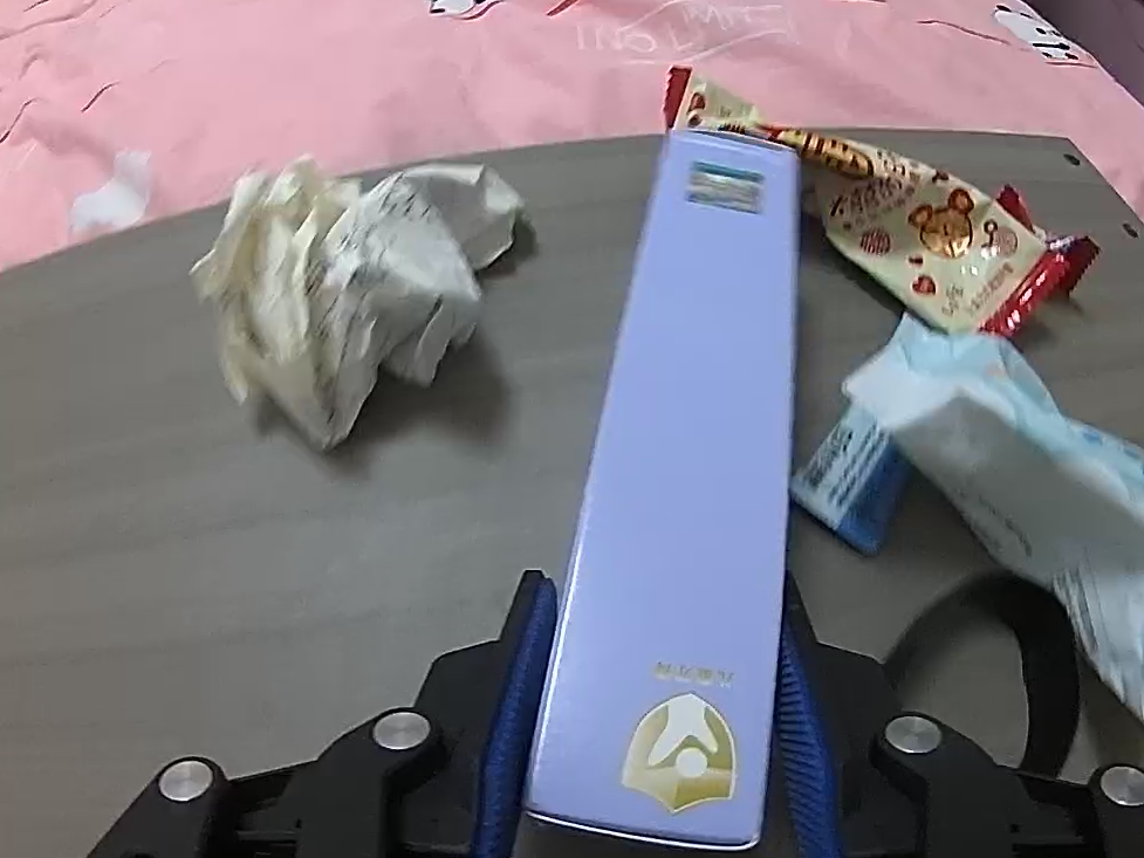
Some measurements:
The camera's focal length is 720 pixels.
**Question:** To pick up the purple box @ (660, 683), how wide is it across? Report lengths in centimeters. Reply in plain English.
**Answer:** Maybe 3.1cm.

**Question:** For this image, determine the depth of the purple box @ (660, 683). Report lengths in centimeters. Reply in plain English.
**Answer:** Approximately 9.2cm.

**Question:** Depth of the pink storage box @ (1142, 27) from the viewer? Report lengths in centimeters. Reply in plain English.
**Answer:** It's about 129.0cm away.

